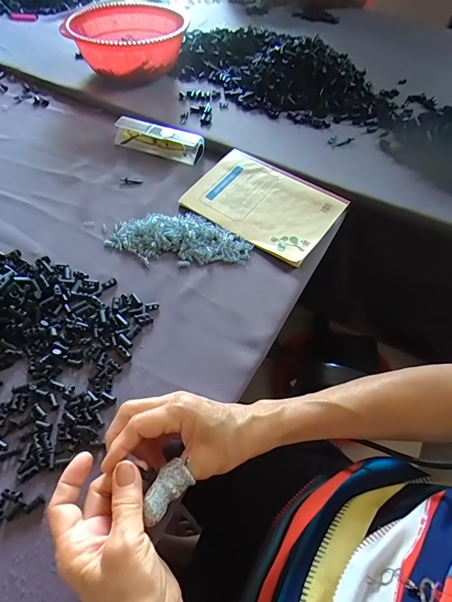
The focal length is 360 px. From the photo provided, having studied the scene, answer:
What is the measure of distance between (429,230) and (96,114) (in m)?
0.643

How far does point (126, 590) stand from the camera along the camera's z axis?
0.216 m

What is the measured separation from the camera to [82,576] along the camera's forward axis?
225 mm

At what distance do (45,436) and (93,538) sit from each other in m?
0.122

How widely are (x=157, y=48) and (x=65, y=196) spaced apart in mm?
380

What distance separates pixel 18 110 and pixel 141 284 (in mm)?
542

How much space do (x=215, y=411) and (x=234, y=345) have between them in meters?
0.121

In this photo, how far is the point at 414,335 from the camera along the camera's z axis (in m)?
0.745

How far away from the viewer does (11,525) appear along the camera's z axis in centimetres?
29.4

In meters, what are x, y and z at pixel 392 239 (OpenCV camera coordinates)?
(0.266, -0.098, 0.575)

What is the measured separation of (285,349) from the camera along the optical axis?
78.3 centimetres

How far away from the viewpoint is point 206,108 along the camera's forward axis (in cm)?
68.6

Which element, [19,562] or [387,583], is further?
[19,562]

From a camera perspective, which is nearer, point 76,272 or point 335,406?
point 335,406

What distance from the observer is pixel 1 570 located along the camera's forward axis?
277mm

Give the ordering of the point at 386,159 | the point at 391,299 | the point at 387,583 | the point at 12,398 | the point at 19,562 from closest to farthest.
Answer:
1. the point at 387,583
2. the point at 19,562
3. the point at 12,398
4. the point at 386,159
5. the point at 391,299

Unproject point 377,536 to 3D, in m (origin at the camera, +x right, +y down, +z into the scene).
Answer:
(0.118, 0.184, 0.281)

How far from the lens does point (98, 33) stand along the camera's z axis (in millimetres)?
786

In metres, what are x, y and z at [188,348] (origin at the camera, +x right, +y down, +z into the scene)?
(-0.042, 0.053, 0.401)

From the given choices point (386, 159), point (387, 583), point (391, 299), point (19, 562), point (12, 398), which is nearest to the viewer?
point (387, 583)

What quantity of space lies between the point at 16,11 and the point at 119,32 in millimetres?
449

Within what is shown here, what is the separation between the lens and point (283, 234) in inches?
19.72
